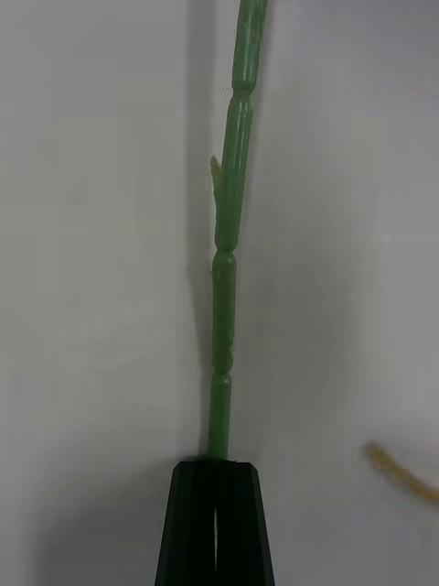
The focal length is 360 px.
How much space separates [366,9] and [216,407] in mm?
112

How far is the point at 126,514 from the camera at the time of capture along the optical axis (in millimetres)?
104

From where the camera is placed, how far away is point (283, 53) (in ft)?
0.288

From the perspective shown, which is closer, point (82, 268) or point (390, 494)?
point (82, 268)

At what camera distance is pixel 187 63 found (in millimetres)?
84

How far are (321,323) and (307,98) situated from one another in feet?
0.200

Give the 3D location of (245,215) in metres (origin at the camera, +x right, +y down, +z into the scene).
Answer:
(0.007, -0.020, 0.094)

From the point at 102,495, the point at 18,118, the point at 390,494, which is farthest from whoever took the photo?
the point at 390,494

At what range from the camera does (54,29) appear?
0.077 m

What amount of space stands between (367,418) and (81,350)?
0.090 metres

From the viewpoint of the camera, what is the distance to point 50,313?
88 mm

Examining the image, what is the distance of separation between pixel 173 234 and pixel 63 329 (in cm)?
3.6

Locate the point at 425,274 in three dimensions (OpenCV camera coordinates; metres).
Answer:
(0.064, -0.006, 0.109)

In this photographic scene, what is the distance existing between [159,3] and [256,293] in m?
0.072

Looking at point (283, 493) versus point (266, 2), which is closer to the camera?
point (266, 2)

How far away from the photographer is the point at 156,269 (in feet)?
0.302

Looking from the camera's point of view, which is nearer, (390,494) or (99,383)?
(99,383)

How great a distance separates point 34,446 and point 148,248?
0.200 feet

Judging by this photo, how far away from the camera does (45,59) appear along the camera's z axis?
0.077 m

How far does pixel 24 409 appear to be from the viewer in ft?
0.301

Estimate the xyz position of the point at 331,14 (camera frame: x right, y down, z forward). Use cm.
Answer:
(2.8, -7.0, 8.8)

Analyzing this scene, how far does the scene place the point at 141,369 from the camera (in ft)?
0.316

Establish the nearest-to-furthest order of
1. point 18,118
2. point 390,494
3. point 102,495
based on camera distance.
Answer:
point 18,118 < point 102,495 < point 390,494
